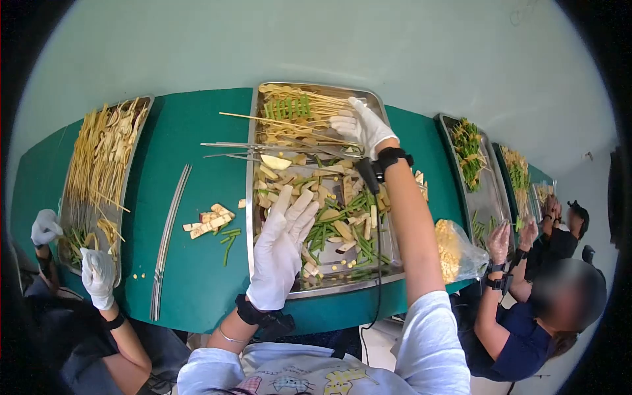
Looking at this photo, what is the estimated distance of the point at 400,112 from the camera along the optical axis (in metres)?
0.620

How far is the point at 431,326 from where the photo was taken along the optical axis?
7.09 inches

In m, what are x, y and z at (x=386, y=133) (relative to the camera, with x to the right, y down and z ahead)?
(0.132, -0.117, 0.343)

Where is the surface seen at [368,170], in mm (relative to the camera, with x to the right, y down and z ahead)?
(102, -52, 374)

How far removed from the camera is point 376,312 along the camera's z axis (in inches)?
14.08

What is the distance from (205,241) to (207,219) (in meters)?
0.043

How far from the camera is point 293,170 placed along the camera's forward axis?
43.5 centimetres

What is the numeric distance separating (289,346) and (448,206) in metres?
0.590

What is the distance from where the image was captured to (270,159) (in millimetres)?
382

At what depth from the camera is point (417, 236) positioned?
267 mm

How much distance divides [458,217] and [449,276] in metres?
0.193

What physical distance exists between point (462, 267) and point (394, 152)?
393mm

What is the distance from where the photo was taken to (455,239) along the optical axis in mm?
445

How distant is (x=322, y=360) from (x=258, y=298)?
0.553 feet

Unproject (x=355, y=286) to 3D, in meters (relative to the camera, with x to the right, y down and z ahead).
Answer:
(0.076, 0.167, 0.350)

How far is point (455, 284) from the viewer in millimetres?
447

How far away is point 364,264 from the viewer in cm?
41.2

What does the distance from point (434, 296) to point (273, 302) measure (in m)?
0.225
